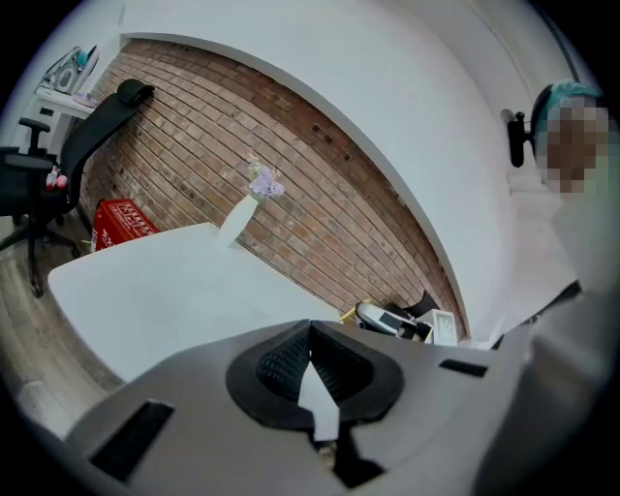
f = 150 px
Looking at this photo, what's the depth of point (220, 204)? Reply in plain English. 0.571 metres, roughly.
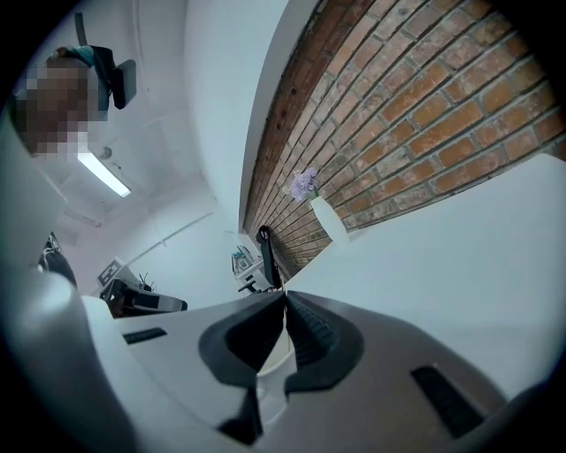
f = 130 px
Looking at this photo, what's the depth of point (196, 134)? Reply in plain English. 1.443 metres, roughly.
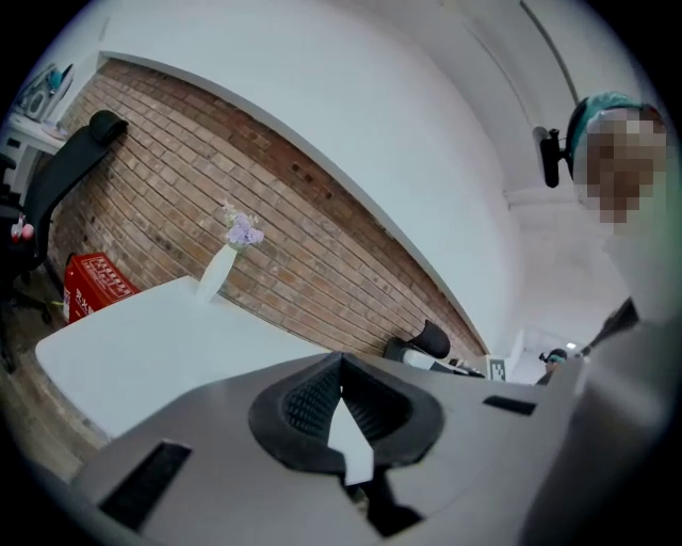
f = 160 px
Looking at this photo, what's the depth of point (210, 159)? Reply in plain English. 0.475 metres, roughly.
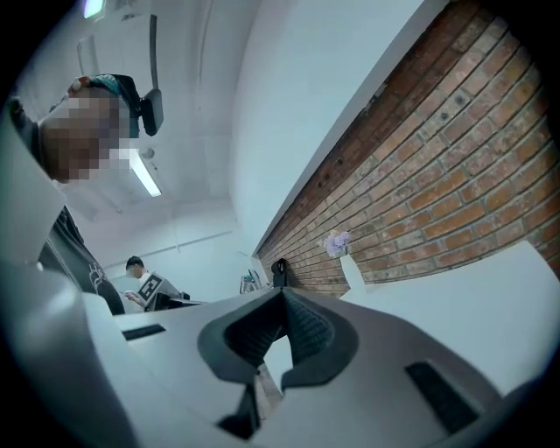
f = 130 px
Looking at this photo, what's the depth of point (215, 241)? Reply in plain English. 2.636 metres, roughly.
